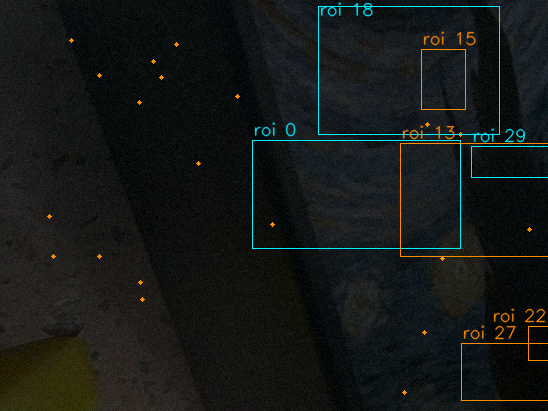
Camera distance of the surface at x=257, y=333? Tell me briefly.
Somewhere near 0.082 meters.
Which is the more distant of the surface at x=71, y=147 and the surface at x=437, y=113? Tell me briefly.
The farther one is the surface at x=71, y=147.
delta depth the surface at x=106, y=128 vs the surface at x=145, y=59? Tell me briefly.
Something like 0.037 meters.
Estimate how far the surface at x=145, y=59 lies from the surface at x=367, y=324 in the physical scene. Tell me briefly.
roughly 0.044 meters
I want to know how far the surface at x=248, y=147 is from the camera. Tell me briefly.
It's about 0.060 meters away.
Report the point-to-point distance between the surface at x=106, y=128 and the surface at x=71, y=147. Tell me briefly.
Around 0.009 meters, point to point.
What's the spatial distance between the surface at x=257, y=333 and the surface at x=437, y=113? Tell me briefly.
0.038 meters or so.
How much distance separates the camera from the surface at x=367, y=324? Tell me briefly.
It's roughly 0.067 meters from the lens.
